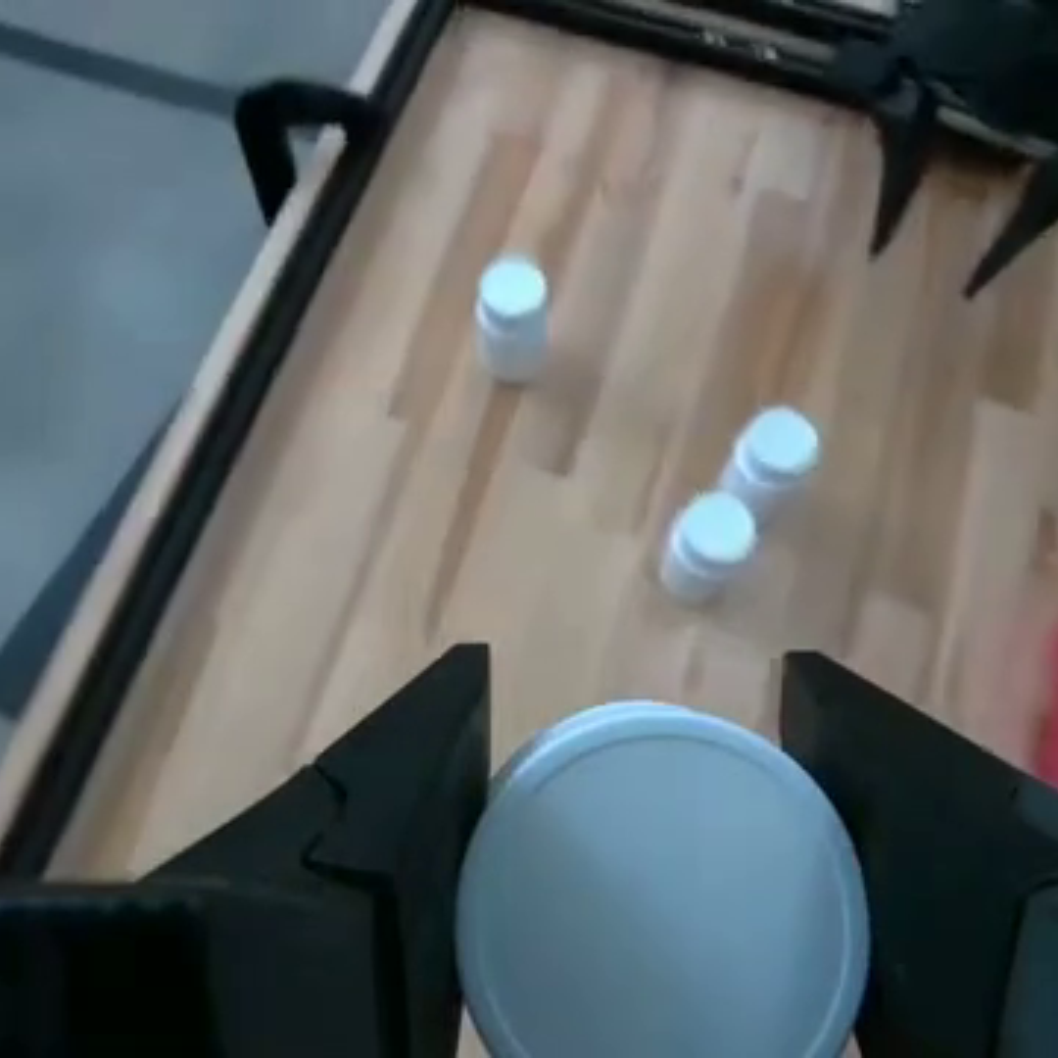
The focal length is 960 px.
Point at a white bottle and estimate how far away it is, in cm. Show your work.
Location: (712, 533)
Endpoints: (673, 520), (733, 572)
Span in the image = √((733 − 673)² + (572 − 520)²) = 79 px
Real span ≈ 3.9 cm
Depth = focal length × real span / span in the image = 960 × 3.9 / 79 = 47.4 cm
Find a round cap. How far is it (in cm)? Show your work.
Location: (659, 912)
Endpoints: (459, 880), (859, 880)
Span in the image = 859 − 459 = 400 px
Real span ≈ 3.4 cm
Depth = focal length × real span / span in the image = 960 × 3.4 / 400 = 8.2 cm
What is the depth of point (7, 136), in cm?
165.2
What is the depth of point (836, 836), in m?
0.080
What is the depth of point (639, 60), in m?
0.669
